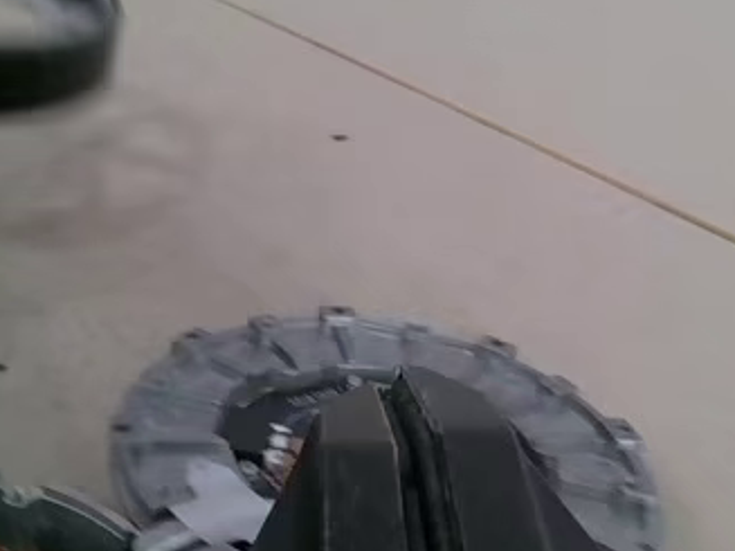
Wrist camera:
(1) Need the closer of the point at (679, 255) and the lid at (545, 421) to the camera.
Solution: The lid at (545, 421).
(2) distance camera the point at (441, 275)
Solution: Approx. 20.1 centimeters.
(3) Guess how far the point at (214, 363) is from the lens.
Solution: Approx. 15.5 centimeters.
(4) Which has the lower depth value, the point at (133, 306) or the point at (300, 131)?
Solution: The point at (133, 306).
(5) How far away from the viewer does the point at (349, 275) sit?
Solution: Approx. 20.0 centimeters.
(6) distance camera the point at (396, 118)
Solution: Approx. 25.2 centimeters.
